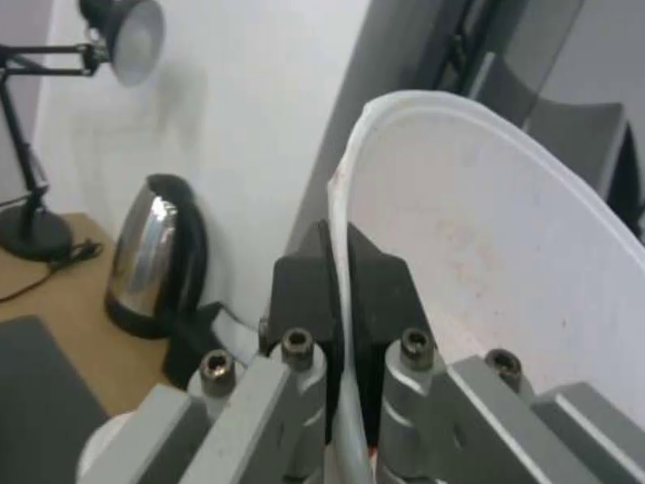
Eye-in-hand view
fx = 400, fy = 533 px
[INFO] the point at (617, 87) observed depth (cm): 218.5
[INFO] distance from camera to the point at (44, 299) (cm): 71.3
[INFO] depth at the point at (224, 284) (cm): 82.9
